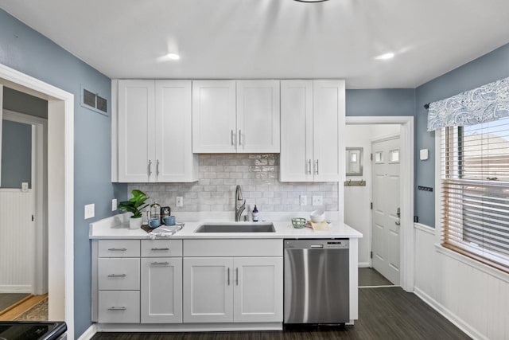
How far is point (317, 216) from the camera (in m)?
2.797
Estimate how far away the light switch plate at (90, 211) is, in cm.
247.3
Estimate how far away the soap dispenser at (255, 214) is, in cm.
306.4
